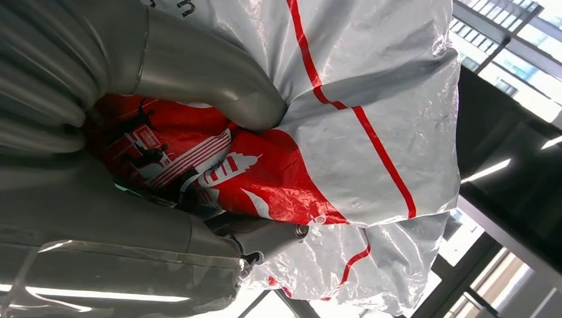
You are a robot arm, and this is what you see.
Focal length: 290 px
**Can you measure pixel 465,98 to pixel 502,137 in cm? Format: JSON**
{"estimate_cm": 7.2}

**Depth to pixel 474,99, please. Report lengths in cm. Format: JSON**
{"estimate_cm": 40.1}

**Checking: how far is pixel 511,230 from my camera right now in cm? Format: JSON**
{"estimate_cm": 35.8}

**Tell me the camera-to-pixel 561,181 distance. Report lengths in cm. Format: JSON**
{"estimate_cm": 36.2}

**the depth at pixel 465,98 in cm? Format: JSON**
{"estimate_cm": 40.3}

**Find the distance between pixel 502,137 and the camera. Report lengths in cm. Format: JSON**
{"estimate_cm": 38.5}

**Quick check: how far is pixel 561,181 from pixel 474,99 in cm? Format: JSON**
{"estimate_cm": 14.6}

